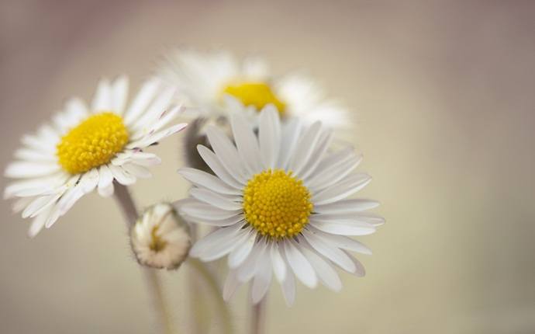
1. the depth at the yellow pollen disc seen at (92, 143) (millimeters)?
103 mm
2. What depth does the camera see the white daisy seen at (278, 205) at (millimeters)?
98 mm
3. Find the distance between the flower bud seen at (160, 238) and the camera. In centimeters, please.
9.1 cm
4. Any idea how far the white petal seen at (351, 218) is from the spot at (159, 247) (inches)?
0.8 in
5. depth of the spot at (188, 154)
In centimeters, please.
11.2 cm
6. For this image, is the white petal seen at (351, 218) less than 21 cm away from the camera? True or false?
true
